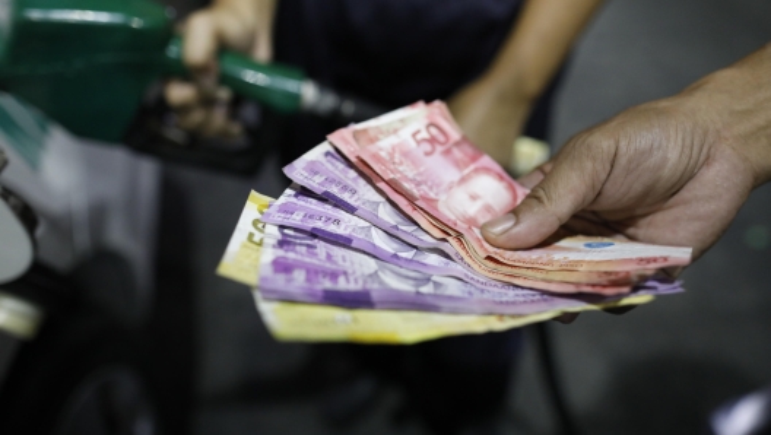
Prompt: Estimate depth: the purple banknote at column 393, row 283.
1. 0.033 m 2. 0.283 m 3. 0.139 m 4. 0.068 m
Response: 2

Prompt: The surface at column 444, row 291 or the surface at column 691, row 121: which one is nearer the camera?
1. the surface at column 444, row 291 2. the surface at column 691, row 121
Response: 1

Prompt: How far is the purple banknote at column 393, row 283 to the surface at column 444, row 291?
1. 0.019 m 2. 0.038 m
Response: 1

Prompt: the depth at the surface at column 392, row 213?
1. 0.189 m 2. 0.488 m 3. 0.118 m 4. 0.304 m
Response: 4

